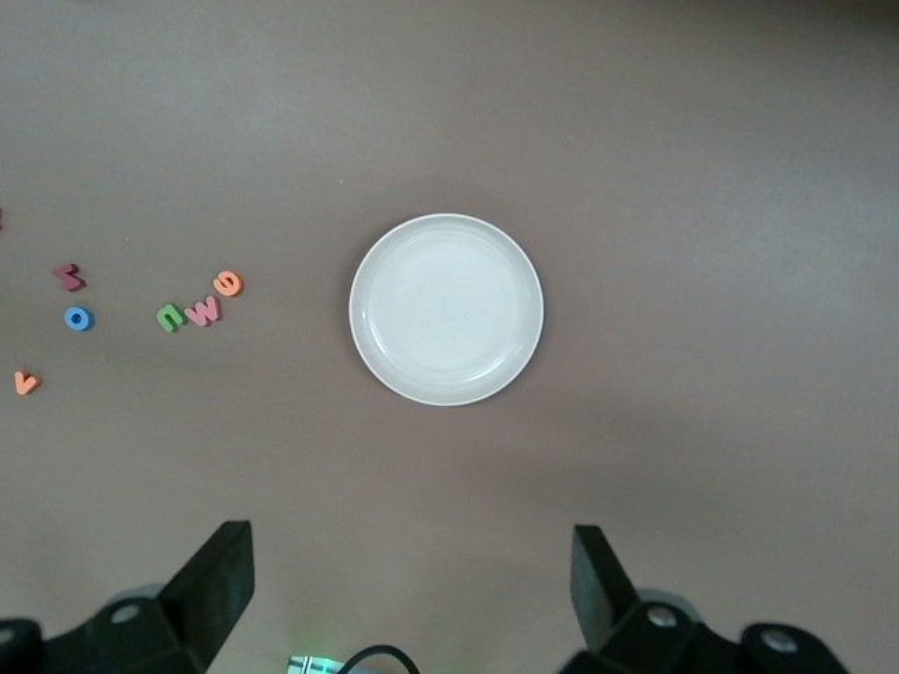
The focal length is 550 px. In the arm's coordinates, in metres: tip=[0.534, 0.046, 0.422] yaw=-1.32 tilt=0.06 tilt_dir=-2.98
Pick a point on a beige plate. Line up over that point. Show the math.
Beige plate: at (444, 308)
Going straight down, the gripper lands at: (440, 325)
Error right in the image ≈ 0.004 m
Error up in the image ≈ 0.019 m
Image right, in the arm's axes = (cos(yaw), sin(yaw)) = (cos(-1.32), sin(-1.32)) = (0.248, -0.969)
Image up, in the arm's axes = (-sin(yaw), cos(yaw)) = (0.969, 0.248)
Move = error right × image right + error up × image up = 0.004 × (0.248, -0.969) + 0.019 × (0.969, 0.248) = (0.019, 0.001) m
Target = tip + move = (0.534, 0.046) + (0.019, 0.001) = (0.553, 0.047) m
Length of the move = √(0.019² + 0.001²) = 0.019 m
Already lined up (within 0.02 m)? 0.019 < 0.02, so yes
